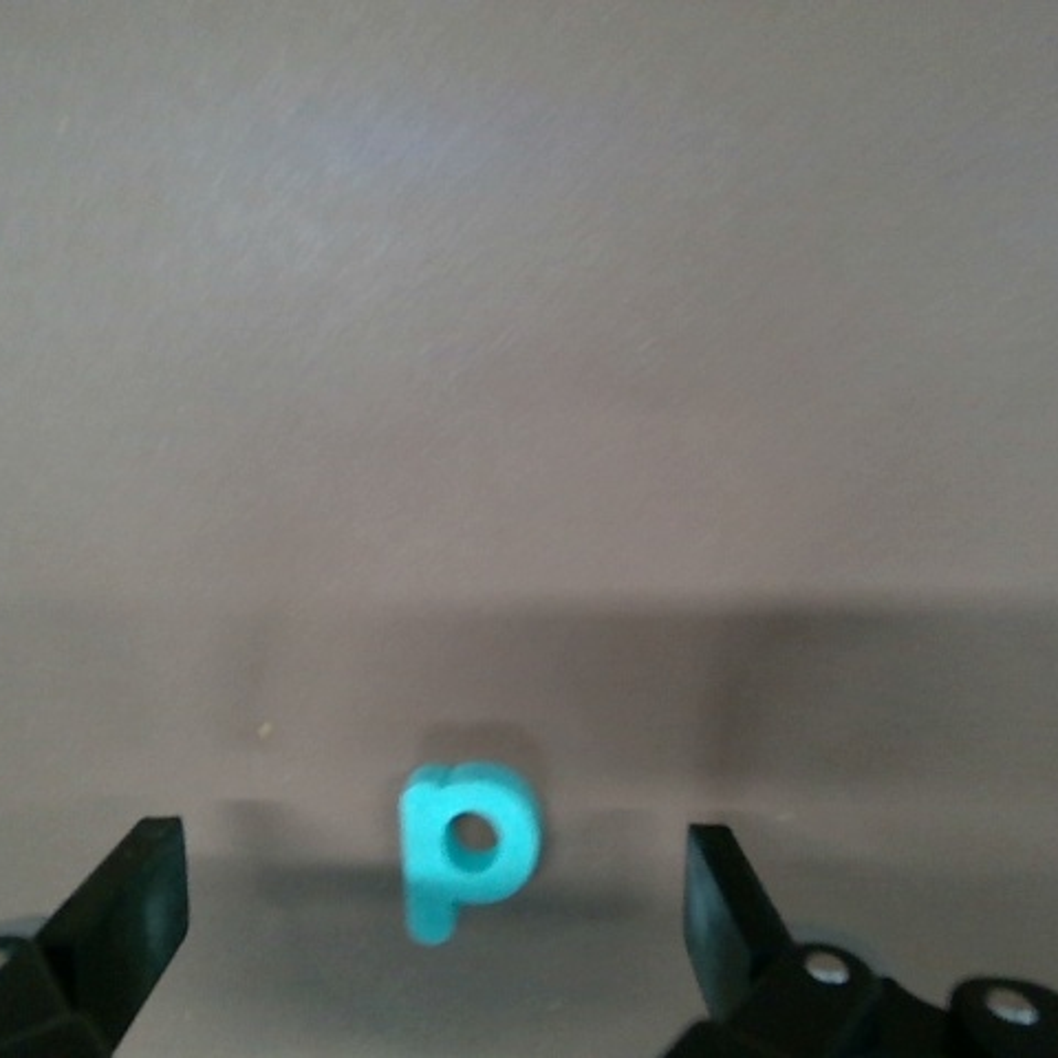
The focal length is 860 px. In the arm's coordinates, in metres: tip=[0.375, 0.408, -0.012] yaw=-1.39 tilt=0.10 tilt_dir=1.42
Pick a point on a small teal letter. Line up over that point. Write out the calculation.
Small teal letter: pixel (446, 871)
Spot straight below the gripper: (443, 842)
Error right in the picture: about 0.002 m
Error up in the picture: about -0.001 m
Picture right, in the arm's axes = (cos(yaw), sin(yaw)) = (cos(-1.39), sin(-1.39)) = (0.180, -0.984)
Picture up, in the arm's axes = (-sin(yaw), cos(yaw)) = (0.984, 0.180)
Move = error right * picture right + error up * picture up = 0.002 * (0.180, -0.984) + (-0.001) * (0.984, 0.180) = (-0.001, -0.002) m
New position = tip + move = (0.375, 0.408) + (-0.001, -0.002) = (0.374, 0.406) m
Length of the move = sqrt((-0.001)^2 + (-0.002)^2) = 0.002 m
Lined up already (within 0.02 m)? 0.002 < 0.02, so yes
